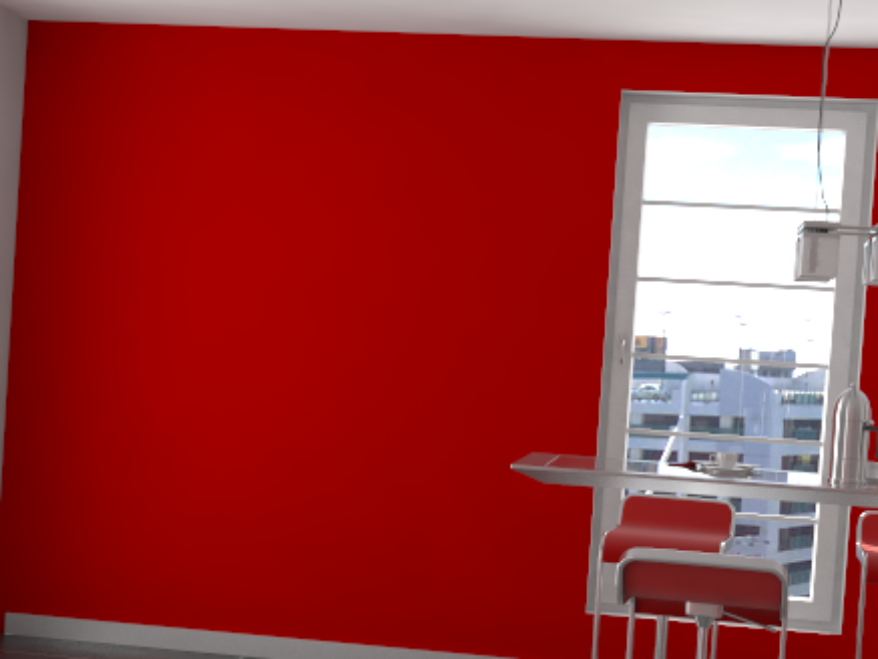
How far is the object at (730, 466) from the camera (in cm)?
542.9
